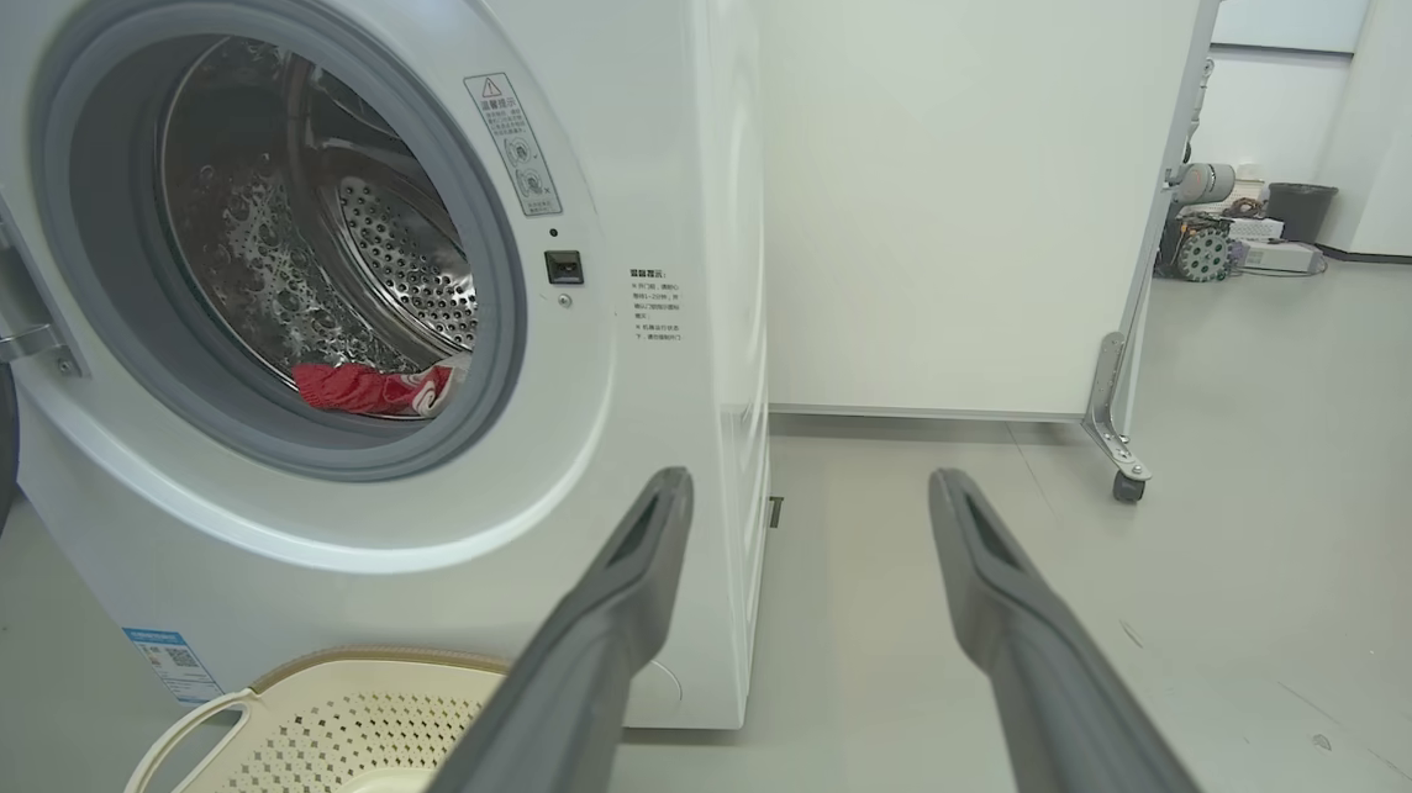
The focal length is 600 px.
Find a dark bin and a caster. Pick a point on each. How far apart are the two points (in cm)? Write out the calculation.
Dark bin: pixel (1300, 201), depth ≈ 294.2 cm
Caster: pixel (1125, 488), depth ≈ 93.8 cm
Offset in the image plane ≈ 251.3 cm
Depth offset = 294.2 − 93.8 = 200.4 cm
Distance = √(offset in the image plane² + depth offset²) = √(251.3² + 200.4²) = 321.4 cm
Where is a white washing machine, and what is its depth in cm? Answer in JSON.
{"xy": [395, 176], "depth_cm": 67.8}
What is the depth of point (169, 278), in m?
0.444
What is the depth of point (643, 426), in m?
0.402
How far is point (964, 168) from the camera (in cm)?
87.7
